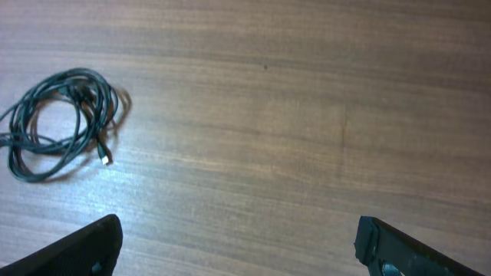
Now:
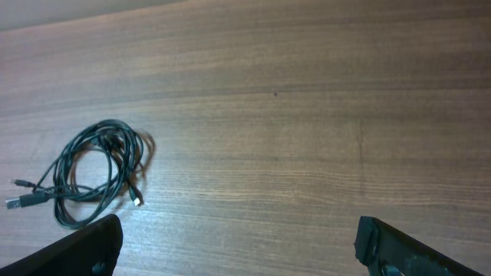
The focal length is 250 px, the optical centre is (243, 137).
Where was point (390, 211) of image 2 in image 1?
[363, 195]
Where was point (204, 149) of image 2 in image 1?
[184, 114]
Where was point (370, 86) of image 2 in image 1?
[360, 72]
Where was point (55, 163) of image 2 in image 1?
[13, 109]
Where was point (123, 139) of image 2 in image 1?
[95, 93]
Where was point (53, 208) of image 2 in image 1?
[7, 158]
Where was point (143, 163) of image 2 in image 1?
[116, 121]
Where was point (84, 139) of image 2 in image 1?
[50, 87]
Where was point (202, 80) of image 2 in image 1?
[190, 41]
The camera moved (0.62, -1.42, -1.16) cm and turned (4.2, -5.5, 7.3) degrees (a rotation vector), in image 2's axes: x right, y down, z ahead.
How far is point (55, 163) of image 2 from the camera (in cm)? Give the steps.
Match in image 1: (13, 109)
Lens distortion: small
Corrected for the turn = (13, 109) rotated by (-4.2, 5.5, -7.3) degrees = (54, 154)
Disparity in y = 154 - 163 = -9 px, too small to triangulate
Depth by eye ≈ 35.9 cm
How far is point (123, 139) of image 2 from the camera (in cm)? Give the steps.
Match in image 1: (95, 93)
Lens distortion: small
Corrected for the turn = (95, 93) rotated by (-4.2, 5.5, -7.3) degrees = (124, 130)
Disparity in y = 130 - 139 = -9 px, too small to triangulate
Depth by eye ≈ 36.1 cm
